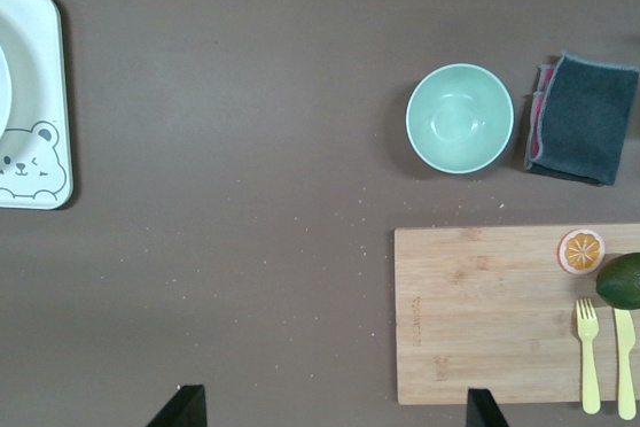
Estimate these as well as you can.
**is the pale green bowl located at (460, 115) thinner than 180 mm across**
Yes

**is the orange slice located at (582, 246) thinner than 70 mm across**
Yes

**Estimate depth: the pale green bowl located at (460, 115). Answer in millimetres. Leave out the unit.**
529

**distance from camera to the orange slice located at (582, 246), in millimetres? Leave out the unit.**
548

